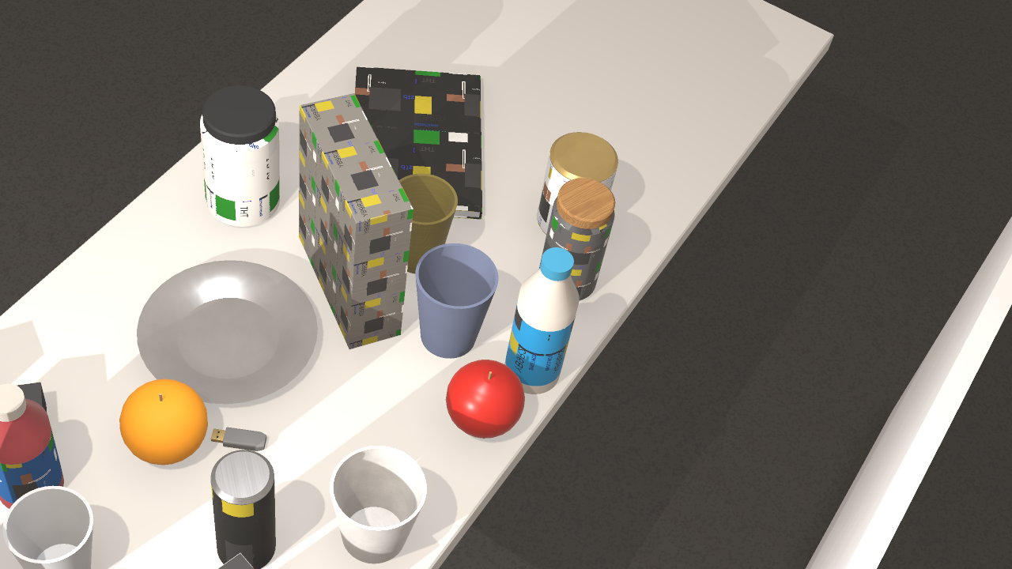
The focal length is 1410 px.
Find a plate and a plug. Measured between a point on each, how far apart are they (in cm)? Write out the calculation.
Plate: at (228, 330), depth ≈ 143.1 cm
Plug: at (239, 438), depth ≈ 134.9 cm
Gap in the image plane ≈ 10.5 cm
Depth gap = 143.1 - 134.9 = 8.2 cm
Distance = sqrt(gap in the image plane^2 + depth gap^2) = sqrt(10.5^2 + 8.2^2) = 13.3 cm
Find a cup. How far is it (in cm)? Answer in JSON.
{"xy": [50, 529], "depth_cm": 124.9}
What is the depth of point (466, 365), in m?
1.37
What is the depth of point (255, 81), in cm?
254.6
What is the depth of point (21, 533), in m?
1.22
